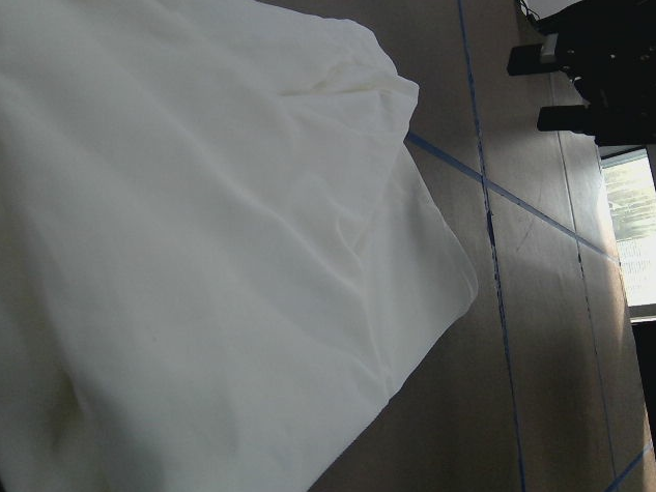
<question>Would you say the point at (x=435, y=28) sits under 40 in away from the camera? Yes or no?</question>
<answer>yes</answer>
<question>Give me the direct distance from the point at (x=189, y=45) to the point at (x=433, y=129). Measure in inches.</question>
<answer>11.6 in</answer>
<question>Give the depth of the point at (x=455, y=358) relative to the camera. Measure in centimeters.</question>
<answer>41.8 cm</answer>
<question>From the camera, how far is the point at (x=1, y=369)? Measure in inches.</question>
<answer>6.1 in</answer>
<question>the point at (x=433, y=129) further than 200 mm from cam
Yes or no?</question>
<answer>yes</answer>
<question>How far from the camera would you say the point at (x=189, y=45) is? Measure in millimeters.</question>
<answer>237 mm</answer>
